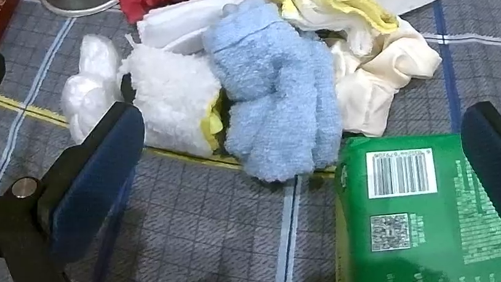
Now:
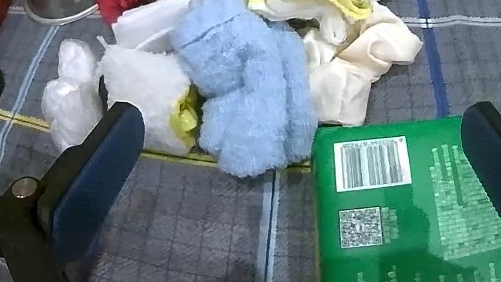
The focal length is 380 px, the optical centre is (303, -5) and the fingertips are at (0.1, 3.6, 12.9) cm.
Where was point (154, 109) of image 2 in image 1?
[185, 111]
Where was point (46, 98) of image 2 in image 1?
[66, 93]
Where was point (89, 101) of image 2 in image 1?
[112, 99]
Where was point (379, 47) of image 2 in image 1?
[403, 61]
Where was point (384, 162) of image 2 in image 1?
[412, 172]
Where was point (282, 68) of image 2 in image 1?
[315, 77]
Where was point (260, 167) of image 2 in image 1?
[289, 172]
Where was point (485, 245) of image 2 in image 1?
out of view
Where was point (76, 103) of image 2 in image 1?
[99, 100]
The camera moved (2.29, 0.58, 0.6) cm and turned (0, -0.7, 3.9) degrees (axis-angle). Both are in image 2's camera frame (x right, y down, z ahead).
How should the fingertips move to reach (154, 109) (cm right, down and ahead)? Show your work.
Same point in image 1: (185, 111)
Lens distortion: too large to triangulate
Depth ≈ 18.4 cm
Right of the camera ≈ -7.9 cm
Down from the camera ≈ 6.0 cm
Offset = (right, down, depth) − fingertips = (-7.9, 6.0, 18.4) − (0.1, 3.6, 12.9) = (-8.0, 2.4, 5.5) cm
Would the fingertips close on that exact spot? no
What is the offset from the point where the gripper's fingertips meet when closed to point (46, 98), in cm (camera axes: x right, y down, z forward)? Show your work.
Same point in image 1: (66, 93)
Lens distortion: too large to triangulate
Depth ≈ 19.8 cm
Right of the camera ≈ -16.6 cm
Down from the camera ≈ 6.7 cm
Offset = (right, down, depth) − fingertips = (-16.6, 6.7, 19.8) − (0.1, 3.6, 12.9) = (-16.7, 3.1, 6.9) cm
Would the fingertips close on that exact spot? no
